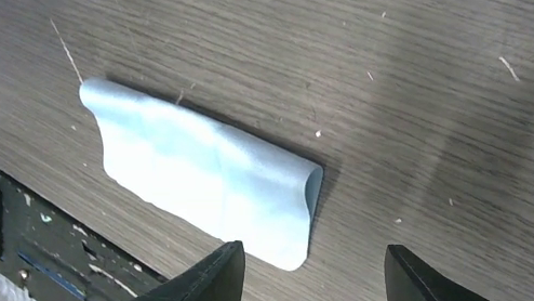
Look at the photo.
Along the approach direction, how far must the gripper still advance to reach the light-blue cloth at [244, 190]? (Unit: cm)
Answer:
5.2
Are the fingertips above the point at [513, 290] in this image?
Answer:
yes
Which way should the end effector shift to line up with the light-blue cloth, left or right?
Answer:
left
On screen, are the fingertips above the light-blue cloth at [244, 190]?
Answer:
no
